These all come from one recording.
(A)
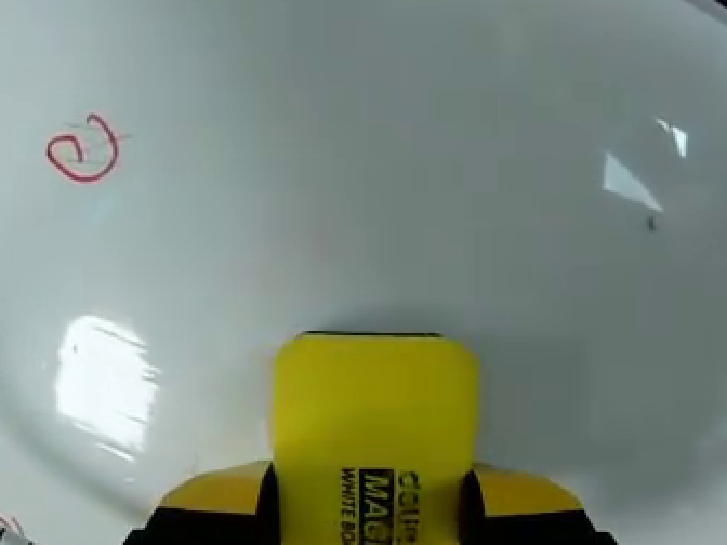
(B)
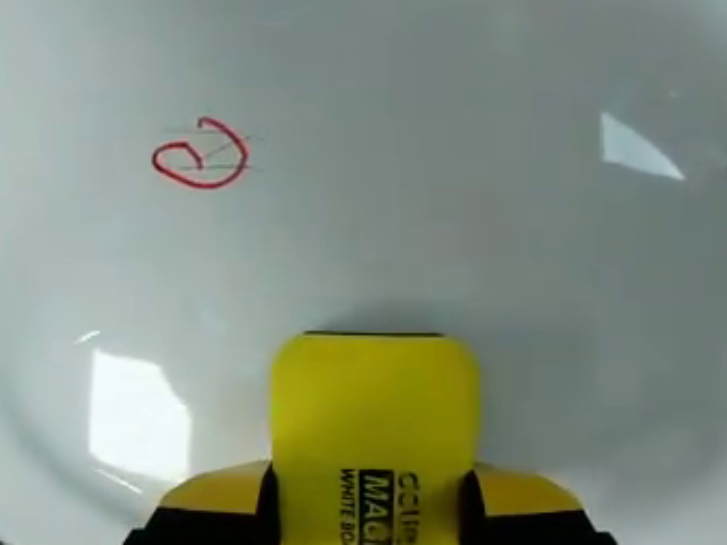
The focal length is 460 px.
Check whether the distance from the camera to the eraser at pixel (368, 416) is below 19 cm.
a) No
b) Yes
b)

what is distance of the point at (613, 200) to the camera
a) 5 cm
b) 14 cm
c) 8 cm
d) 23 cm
b)

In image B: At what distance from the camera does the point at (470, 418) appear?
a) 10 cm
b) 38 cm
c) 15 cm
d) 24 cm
a)

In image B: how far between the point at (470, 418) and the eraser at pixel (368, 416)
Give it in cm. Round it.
2 cm.

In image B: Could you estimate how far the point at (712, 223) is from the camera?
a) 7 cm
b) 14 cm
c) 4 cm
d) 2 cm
b)

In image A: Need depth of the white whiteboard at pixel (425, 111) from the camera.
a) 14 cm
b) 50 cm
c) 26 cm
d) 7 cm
a)

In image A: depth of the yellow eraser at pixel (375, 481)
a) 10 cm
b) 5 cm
a)

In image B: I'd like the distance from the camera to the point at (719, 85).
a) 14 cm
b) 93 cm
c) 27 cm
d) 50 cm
a)

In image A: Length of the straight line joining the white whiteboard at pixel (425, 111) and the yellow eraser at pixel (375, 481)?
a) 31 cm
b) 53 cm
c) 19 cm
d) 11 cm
d)

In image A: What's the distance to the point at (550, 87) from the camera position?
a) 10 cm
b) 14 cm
b)

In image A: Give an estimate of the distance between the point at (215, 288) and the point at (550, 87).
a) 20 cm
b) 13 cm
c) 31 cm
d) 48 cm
b)

